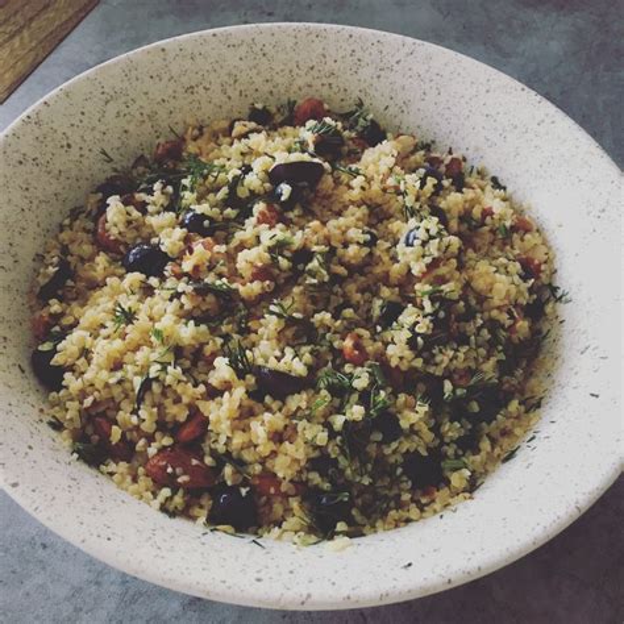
Query: In the real world, how long is the black olive at column 296, row 173? In mm, please. Digits only.
Result: 21
Query: what depth is the black olive at column 296, row 173 at
In mm, please. Digits only.
Result: 480
Query: Distance of the fresh dill sprig at column 283, row 311 from the lens? In mm, please. Digits only.
Result: 455
